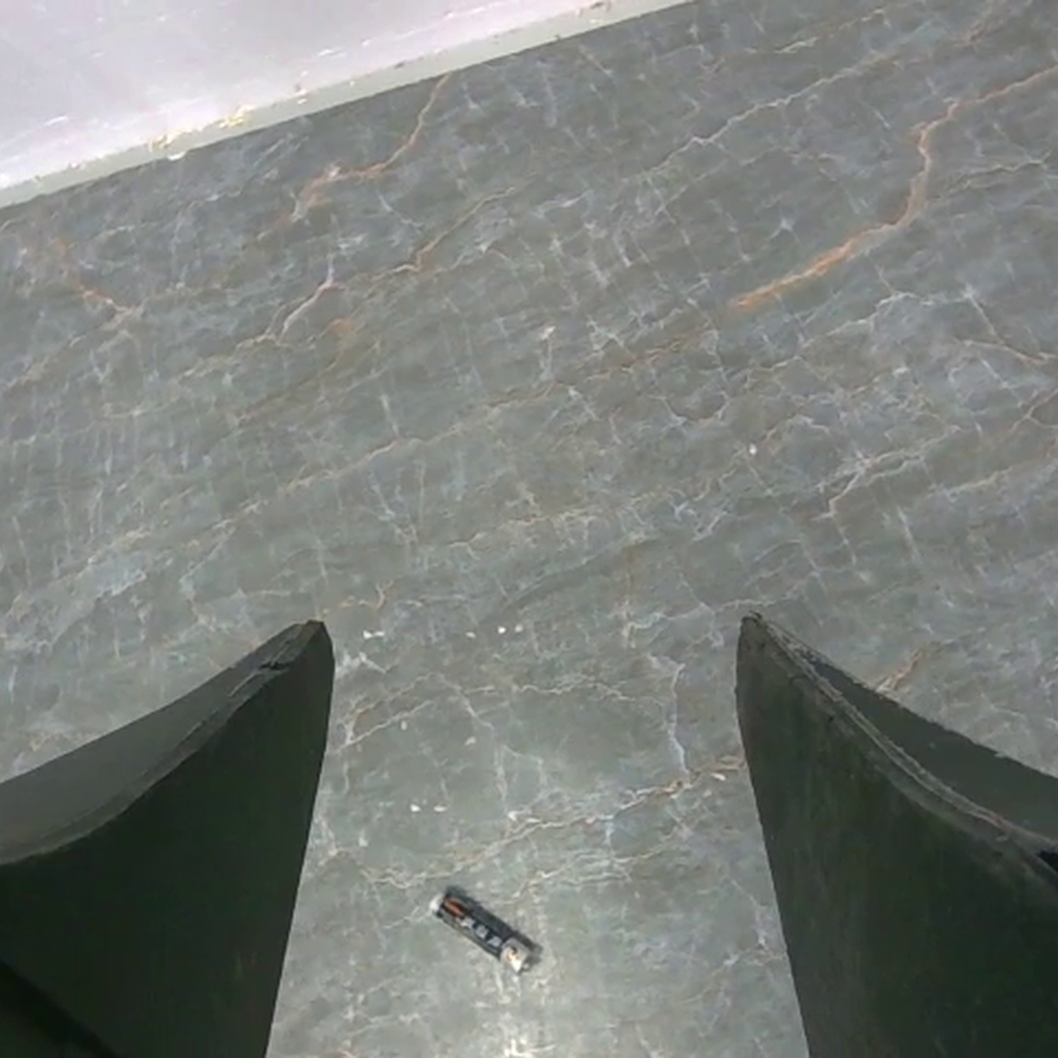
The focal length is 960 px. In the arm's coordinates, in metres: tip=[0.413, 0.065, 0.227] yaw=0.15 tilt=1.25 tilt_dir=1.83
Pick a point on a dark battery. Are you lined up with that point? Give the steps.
Dark battery: at (457, 909)
Spot straight below the gripper: (734, 770)
Offset right in the image ≈ -0.103 m
Offset up in the image ≈ -0.046 m
Image right, in the arm's axes = (cos(yaw), sin(yaw)) = (cos(0.15), sin(0.15)) = (0.989, 0.149)
Image up, in the arm's axes = (-sin(yaw), cos(yaw)) = (-0.149, 0.989)
Move = offset right × image right + offset up × image up = -0.103 × (0.989, 0.149) + (-0.046) × (-0.149, 0.989) = (-0.095, -0.061) m
Goal = tip + move = (0.413, 0.065) + (-0.095, -0.061) = (0.318, 0.004) m
Distance to move = √((-0.095)² + (-0.061)²) = 0.113 m
Lined up (within 0.02 m)? 0.113 ≥ 0.02, so no
